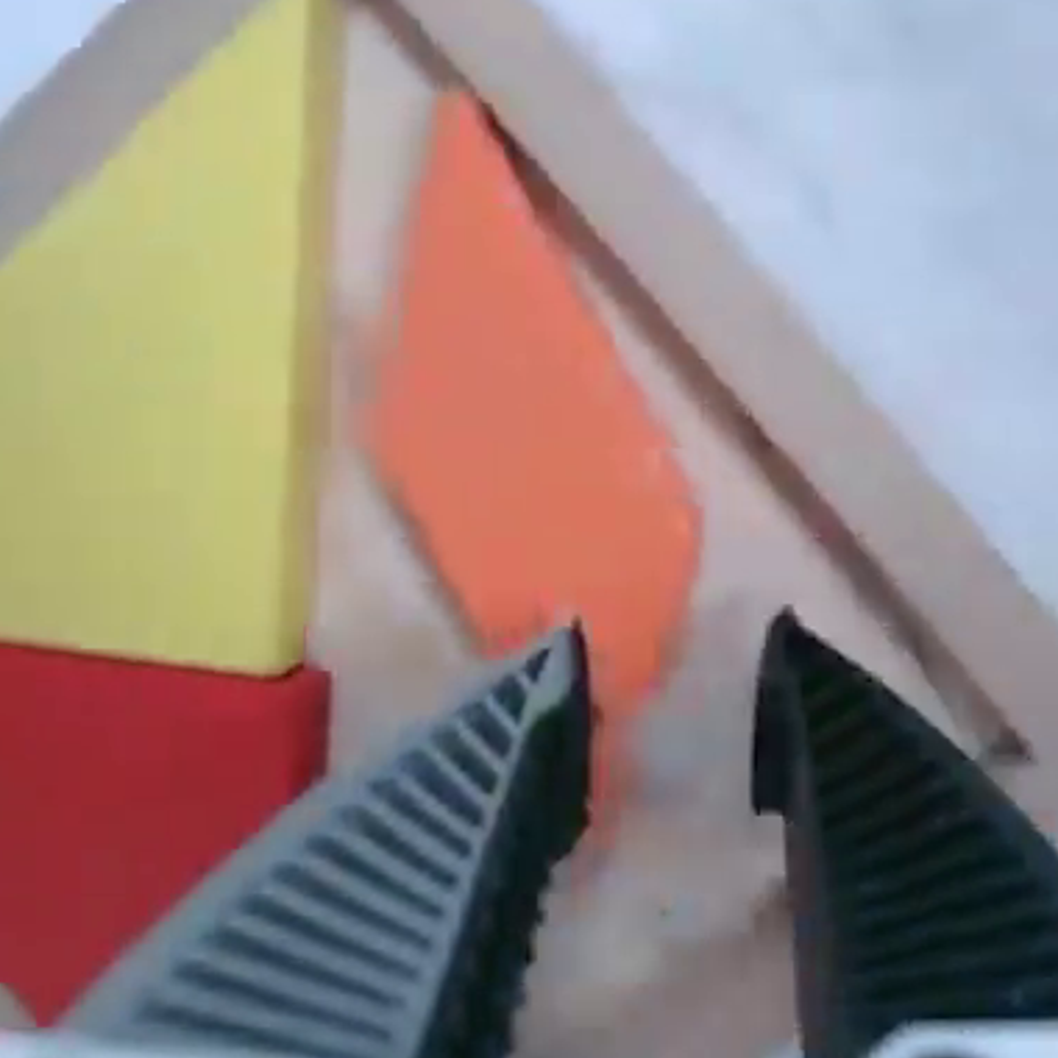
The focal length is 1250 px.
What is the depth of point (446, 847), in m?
0.094
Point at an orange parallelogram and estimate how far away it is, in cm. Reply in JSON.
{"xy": [524, 435], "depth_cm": 12.4}
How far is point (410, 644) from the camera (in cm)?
13.1
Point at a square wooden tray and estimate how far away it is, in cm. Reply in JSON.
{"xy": [716, 293], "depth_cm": 12.4}
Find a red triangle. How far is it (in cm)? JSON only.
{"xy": [23, 797], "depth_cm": 13.3}
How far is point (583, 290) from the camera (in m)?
0.125
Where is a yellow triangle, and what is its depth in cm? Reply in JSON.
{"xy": [107, 421], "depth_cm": 12.9}
